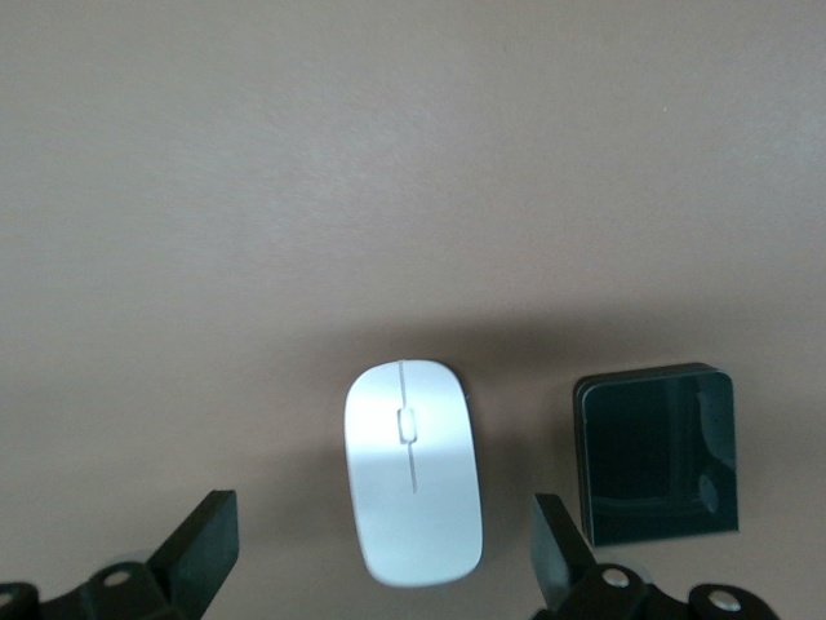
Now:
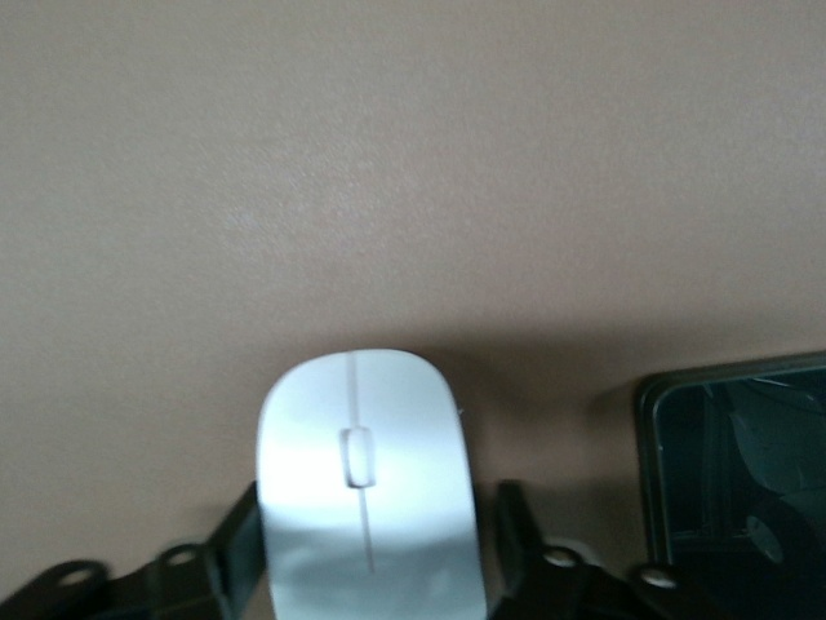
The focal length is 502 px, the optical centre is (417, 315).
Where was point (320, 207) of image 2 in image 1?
[382, 269]
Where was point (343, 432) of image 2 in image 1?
[398, 410]
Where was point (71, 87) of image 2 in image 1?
[222, 187]
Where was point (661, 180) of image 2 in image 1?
[593, 258]
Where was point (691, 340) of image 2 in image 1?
[608, 355]
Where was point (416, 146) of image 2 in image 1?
[444, 232]
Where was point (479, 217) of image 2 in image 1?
[481, 278]
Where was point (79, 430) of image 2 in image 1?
[221, 406]
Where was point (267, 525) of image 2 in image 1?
[353, 463]
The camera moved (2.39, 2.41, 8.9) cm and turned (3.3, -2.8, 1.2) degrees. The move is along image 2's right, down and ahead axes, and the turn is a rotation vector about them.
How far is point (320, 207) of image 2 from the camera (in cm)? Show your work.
Same point in image 1: (382, 269)
Lens distortion: small
With the camera's turn undone = (382, 269) rotated by (-3.3, 2.8, -1.2) degrees = (406, 299)
Shift in y = 299 - 207 = 92 px
Pixels from centre = 299 - 315 = -16 px
Depth = (focal length * move down - pixels from centre * move ahead) / shift = (502 * 2.41 - (-16) * 8.9) / 92 = (1209.82 - (-142.4)) / 92 = 1352.22 / 92 = 14.7 cm
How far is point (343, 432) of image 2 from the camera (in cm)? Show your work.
Same point in image 1: (398, 410)
Lens distortion: small
With the camera's turn undone = (398, 410) rotated by (-3.3, 2.8, -1.2) degrees = (425, 440)
Shift in x = 425 - 343 = 82 px
Pixels from centre = 425 - 417 = 8 px
Depth = (focal length * move right - pixels from centre * move ahead) / shift = (502 * 2.39 - 8 * 8.9) / 82 = (1199.78 - 71.2) / 82 = 1128.58 / 82 = 13.8 cm
